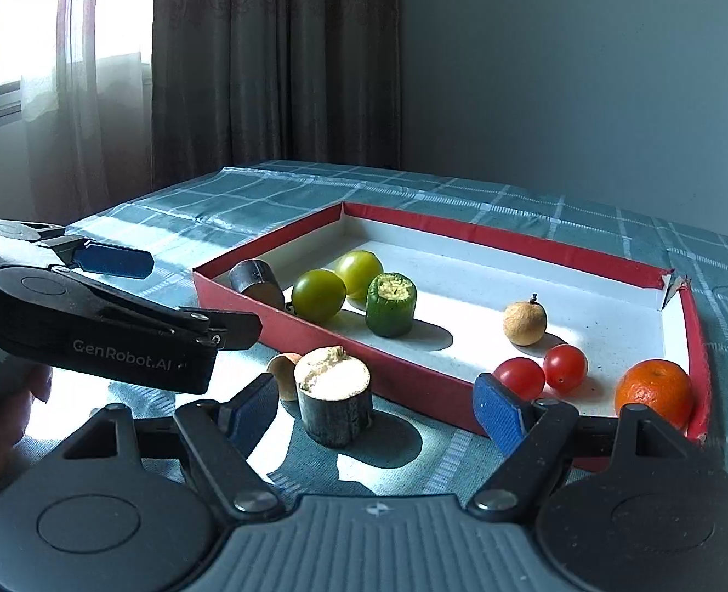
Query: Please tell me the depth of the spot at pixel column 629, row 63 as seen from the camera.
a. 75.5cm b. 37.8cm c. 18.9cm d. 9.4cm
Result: a. 75.5cm
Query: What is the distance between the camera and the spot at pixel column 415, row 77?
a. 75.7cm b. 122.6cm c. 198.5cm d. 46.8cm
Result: b. 122.6cm
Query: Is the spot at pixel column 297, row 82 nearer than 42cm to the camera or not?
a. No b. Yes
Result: a. No
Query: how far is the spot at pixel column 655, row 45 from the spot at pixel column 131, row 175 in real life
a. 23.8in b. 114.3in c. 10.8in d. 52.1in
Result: d. 52.1in
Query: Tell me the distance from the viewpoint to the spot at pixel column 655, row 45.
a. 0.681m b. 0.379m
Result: a. 0.681m
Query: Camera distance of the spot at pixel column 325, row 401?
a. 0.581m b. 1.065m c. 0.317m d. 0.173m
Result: d. 0.173m
